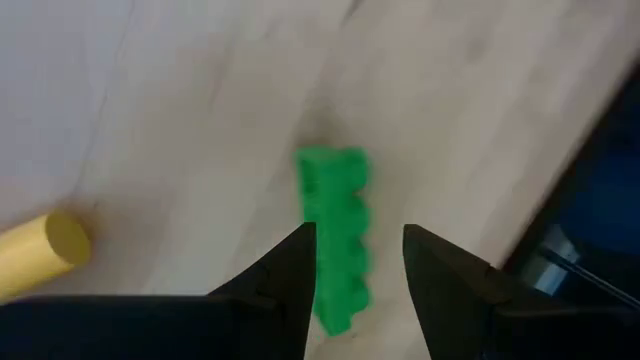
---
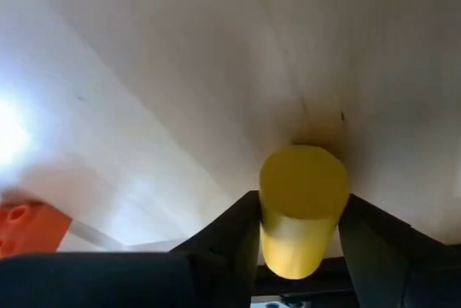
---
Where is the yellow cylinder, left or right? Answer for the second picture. right
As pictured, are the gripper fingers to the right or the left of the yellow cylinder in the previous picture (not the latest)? right
